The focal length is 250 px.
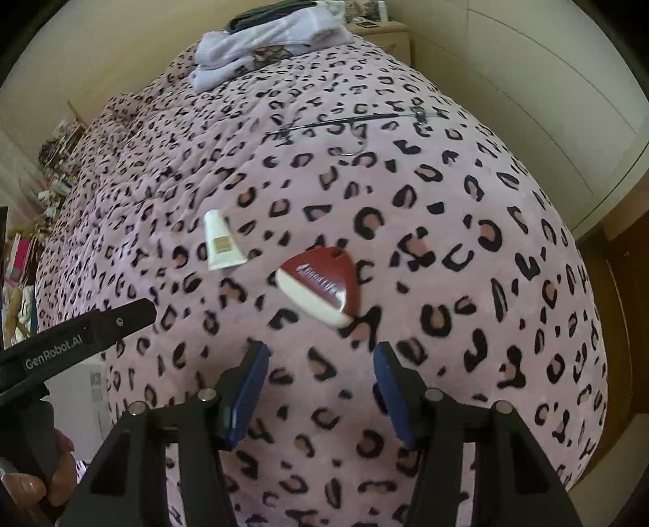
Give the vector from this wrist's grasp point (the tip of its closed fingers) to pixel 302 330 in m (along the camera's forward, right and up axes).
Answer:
(0.127, -0.018, -0.016)

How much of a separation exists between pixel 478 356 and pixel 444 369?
40 mm

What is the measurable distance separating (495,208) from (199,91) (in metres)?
0.84

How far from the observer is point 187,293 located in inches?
11.98

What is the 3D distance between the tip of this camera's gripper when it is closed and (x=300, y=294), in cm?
12.3

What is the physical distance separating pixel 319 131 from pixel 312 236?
20.5 cm

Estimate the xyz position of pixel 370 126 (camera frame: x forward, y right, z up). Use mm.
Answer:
(328, 79, 238)

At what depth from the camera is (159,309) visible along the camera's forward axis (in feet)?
1.02

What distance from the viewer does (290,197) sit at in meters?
0.31

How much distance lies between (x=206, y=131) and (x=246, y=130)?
133 mm

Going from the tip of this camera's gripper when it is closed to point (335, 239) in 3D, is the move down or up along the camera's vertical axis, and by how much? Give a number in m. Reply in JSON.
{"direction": "up", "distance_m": 0.082}

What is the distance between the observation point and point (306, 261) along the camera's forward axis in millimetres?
255

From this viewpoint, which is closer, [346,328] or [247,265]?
[346,328]

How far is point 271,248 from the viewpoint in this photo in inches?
11.39

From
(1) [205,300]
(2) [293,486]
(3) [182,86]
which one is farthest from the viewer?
(3) [182,86]

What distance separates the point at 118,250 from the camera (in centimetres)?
39.0

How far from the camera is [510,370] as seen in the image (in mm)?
196

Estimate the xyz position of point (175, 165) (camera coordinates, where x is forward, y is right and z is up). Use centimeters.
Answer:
(41.4, -29.7, 23.8)

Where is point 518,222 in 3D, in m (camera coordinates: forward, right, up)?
(0.222, 0.238, 0.069)

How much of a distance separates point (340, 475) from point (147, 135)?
94.2cm

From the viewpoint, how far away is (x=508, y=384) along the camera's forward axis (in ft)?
0.63

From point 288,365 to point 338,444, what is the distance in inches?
4.14

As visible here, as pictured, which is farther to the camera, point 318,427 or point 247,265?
point 247,265

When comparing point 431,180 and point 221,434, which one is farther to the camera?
point 431,180

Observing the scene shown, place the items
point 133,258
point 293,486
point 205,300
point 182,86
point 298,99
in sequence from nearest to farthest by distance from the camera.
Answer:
point 293,486
point 205,300
point 133,258
point 298,99
point 182,86

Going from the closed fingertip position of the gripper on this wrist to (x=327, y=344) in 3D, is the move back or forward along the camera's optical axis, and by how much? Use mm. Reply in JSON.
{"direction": "forward", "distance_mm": 117}

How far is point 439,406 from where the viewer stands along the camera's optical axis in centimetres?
6.6
